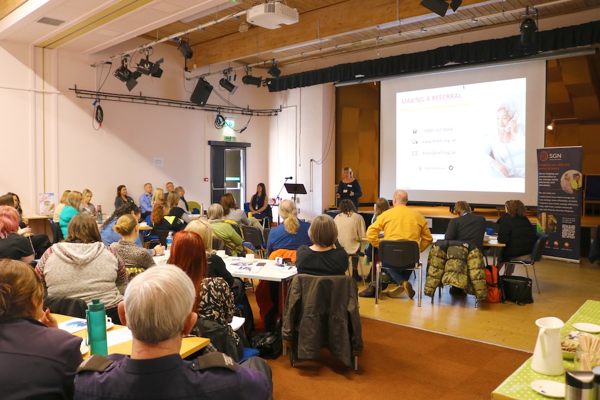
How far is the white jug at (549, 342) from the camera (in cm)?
177.4
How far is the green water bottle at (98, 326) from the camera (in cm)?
206.8
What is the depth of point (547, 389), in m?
1.661
